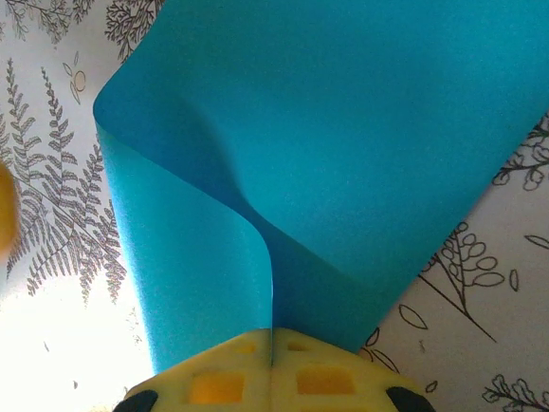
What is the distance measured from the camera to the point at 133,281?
0.407ft

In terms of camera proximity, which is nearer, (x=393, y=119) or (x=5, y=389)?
(x=393, y=119)

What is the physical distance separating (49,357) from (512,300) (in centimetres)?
17.8

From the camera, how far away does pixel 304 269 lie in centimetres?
8.9

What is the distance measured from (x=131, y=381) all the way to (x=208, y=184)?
0.08m

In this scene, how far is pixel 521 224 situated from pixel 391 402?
0.04 m

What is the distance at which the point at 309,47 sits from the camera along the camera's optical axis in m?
0.09

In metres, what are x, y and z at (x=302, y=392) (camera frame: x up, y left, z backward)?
(-0.035, -0.005, -0.070)

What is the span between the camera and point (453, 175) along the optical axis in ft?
0.23

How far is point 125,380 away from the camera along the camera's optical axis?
13.2 cm

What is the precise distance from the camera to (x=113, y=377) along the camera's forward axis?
0.14m

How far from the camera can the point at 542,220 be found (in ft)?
0.21

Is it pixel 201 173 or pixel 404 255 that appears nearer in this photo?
pixel 404 255

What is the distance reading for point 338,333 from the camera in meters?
0.09

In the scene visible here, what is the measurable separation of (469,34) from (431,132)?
1.9cm

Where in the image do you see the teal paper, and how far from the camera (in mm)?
(339, 121), 83 mm

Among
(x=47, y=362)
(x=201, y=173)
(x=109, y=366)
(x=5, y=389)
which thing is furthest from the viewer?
(x=5, y=389)

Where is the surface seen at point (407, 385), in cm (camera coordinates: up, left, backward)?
(-3.1, -2.3, -6.4)
